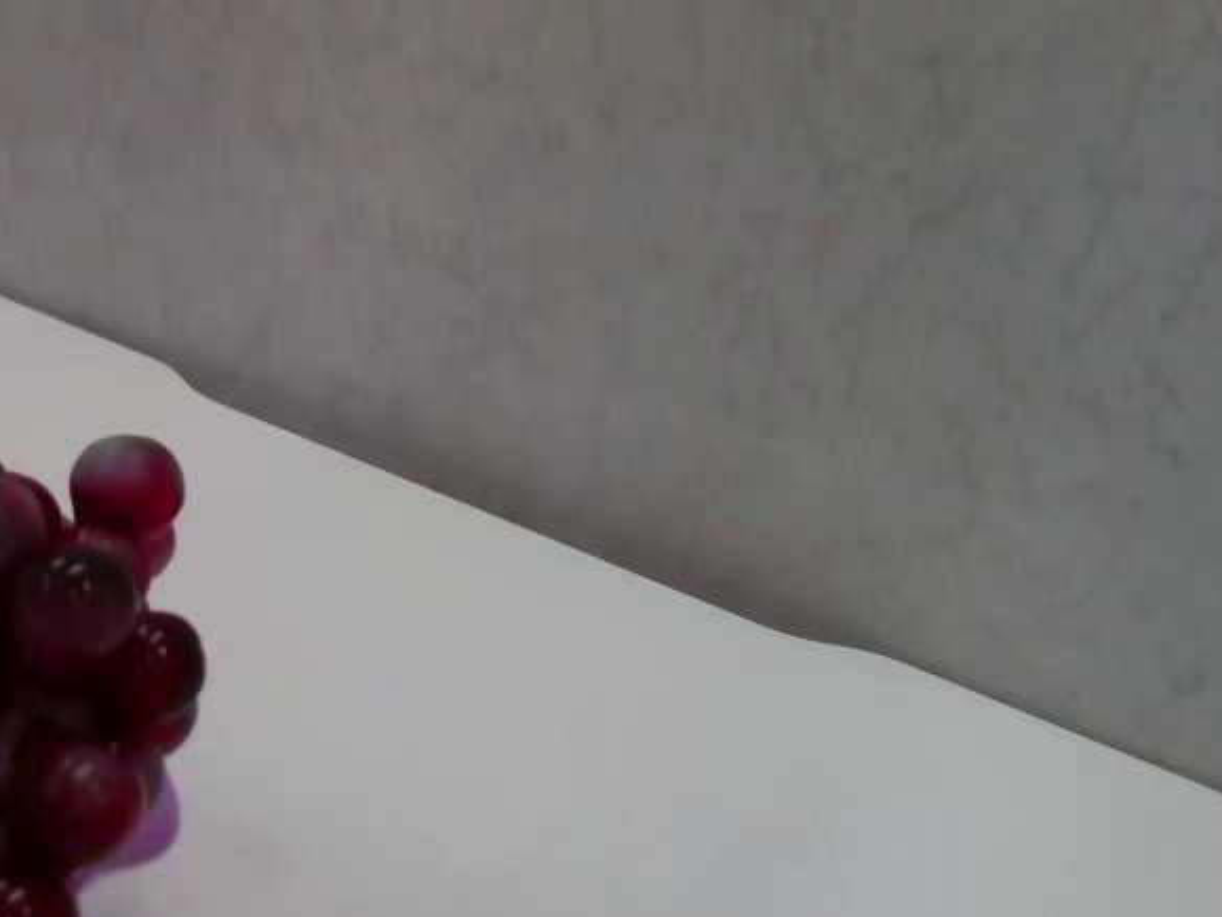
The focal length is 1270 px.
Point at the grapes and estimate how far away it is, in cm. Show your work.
Location: (83, 635)
Edges: (57, 549), (92, 662)
Size in pixels = √((92 - 57)² + (662 - 549)²) = 118 px
True size ≈ 1.9 cm
Depth = focal length × true size / size in pixels = 1270 × 1.9 / 118 = 20.4 cm
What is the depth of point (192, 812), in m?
0.335
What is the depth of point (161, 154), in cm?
66.4
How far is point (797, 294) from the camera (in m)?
0.554
